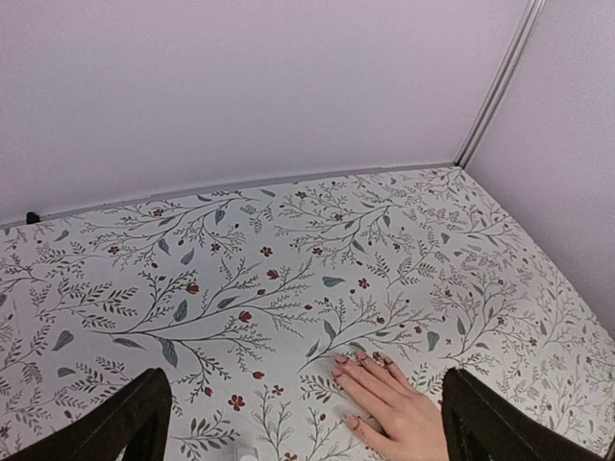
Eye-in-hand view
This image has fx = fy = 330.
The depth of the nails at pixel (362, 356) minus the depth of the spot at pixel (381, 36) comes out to -12.6cm.
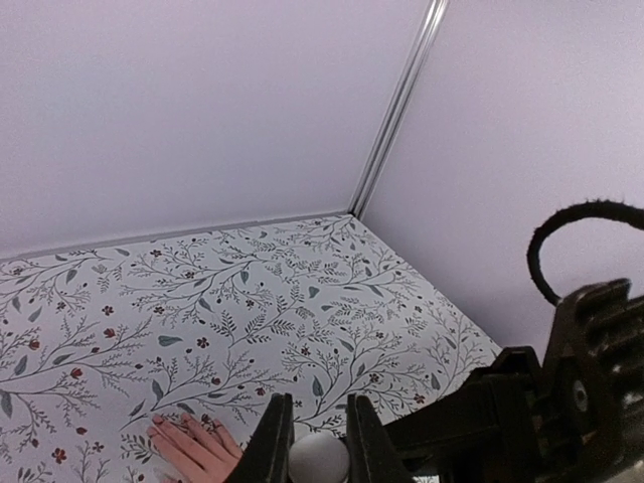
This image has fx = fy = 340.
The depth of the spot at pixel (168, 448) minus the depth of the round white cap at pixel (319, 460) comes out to 20.5cm.
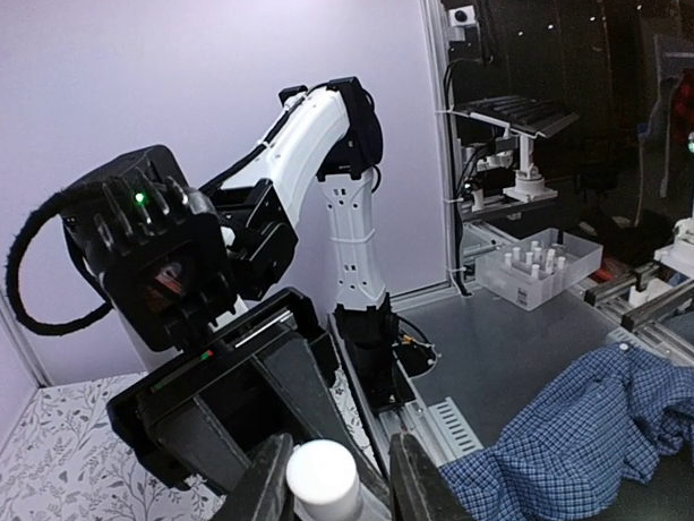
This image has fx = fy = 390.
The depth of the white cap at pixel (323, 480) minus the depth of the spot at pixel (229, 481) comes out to -3.2cm.
